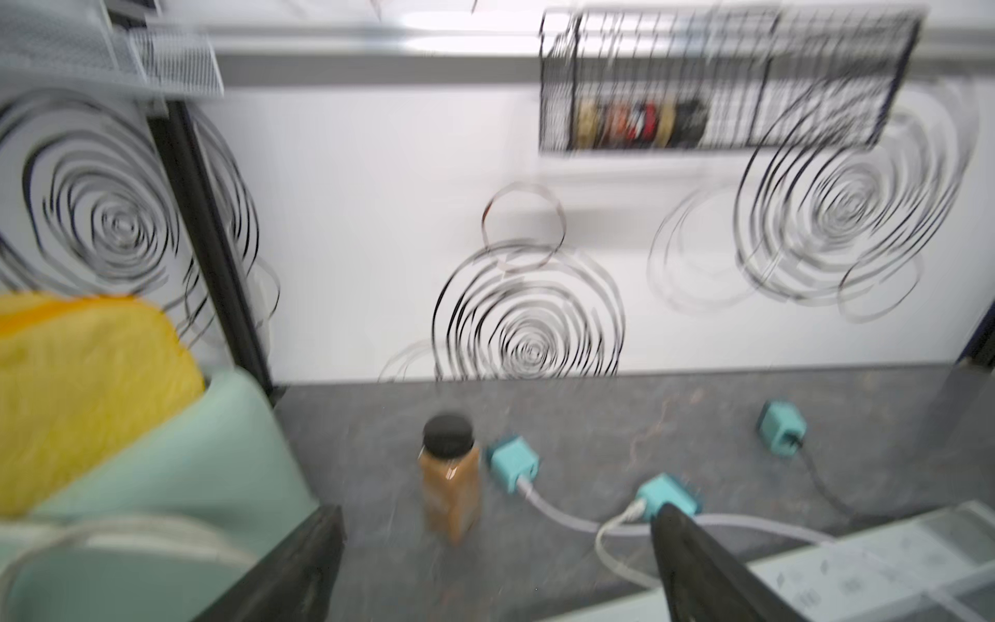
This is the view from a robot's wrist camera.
[INFO] Euclidean distance to the white power strip from fingertips: 0.335 m
